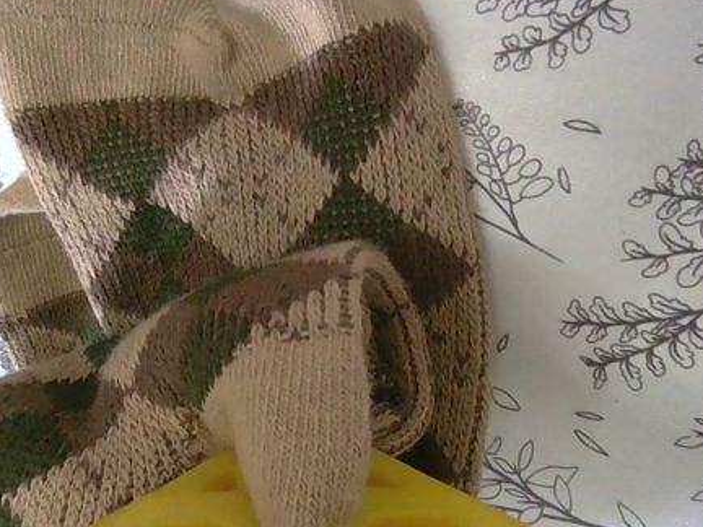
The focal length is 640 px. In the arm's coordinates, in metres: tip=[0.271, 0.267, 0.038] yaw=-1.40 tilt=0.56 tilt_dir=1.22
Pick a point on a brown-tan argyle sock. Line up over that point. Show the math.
Brown-tan argyle sock: pixel (225, 88)
Where the gripper would land: (365, 413)
Error right in the image ≈ -0.020 m
Error up in the image ≈ 0.058 m
Image right, in the arm's axes = (cos(yaw), sin(yaw)) = (cos(-1.40), sin(-1.40)) = (0.170, -0.985)
Image up, in the arm's axes = (-sin(yaw), cos(yaw)) = (0.985, 0.170)
Move = error right × image right + error up × image up = -0.020 × (0.170, -0.985) + 0.058 × (0.985, 0.170) = (0.054, 0.030) m
Goal = tip + move = (0.271, 0.267) + (0.054, 0.030) = (0.325, 0.297) m
Length of the move = √(0.054² + 0.030²) = 0.062 m
Already lined up (within 0.02 m)? 0.062 ≥ 0.02, so no
